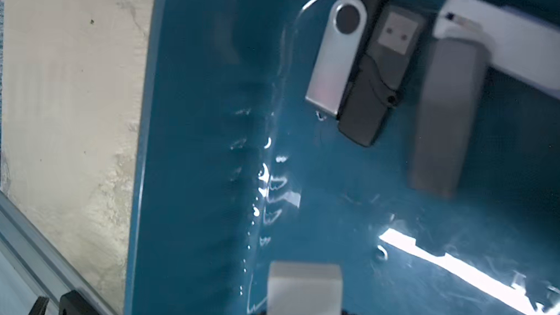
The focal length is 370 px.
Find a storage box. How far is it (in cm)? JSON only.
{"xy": [181, 120], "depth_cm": 15.2}
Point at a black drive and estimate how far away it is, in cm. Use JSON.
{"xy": [377, 85], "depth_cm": 14.9}
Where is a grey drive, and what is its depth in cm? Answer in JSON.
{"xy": [445, 120], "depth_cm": 13.4}
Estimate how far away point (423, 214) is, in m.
0.152
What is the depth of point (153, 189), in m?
0.149
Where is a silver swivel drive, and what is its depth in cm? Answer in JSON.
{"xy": [335, 56], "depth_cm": 15.5}
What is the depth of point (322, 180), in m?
0.175
